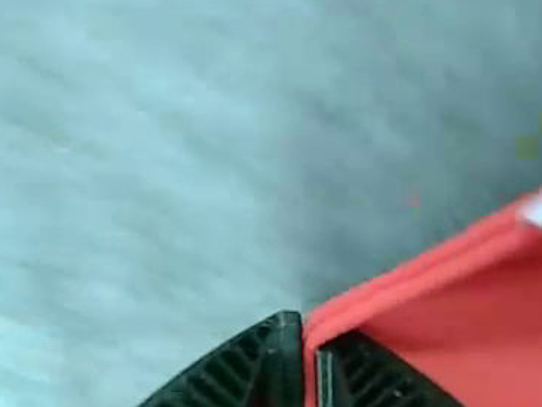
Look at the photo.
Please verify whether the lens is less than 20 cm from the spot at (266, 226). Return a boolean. true
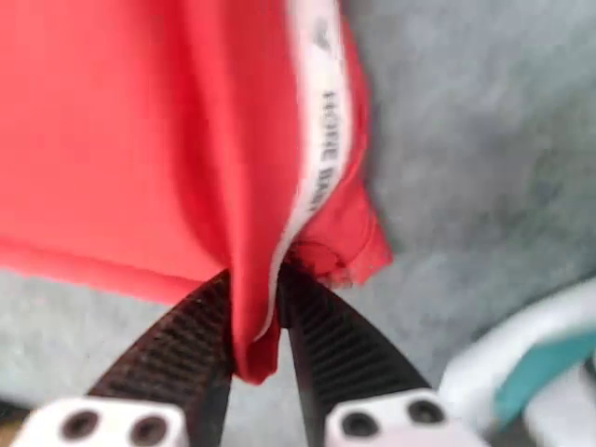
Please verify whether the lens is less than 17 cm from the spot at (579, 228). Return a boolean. true
